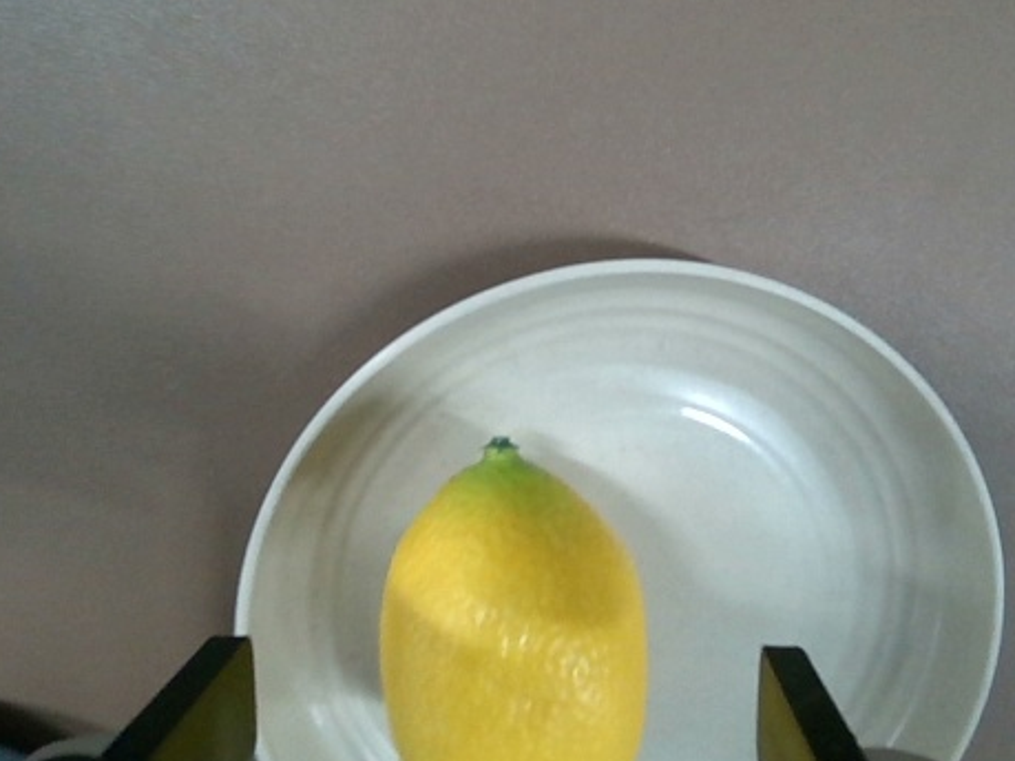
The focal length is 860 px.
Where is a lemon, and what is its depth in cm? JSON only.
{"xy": [514, 644], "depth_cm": 17.7}
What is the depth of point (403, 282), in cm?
22.0
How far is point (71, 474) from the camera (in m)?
0.222
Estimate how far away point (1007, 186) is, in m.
0.228
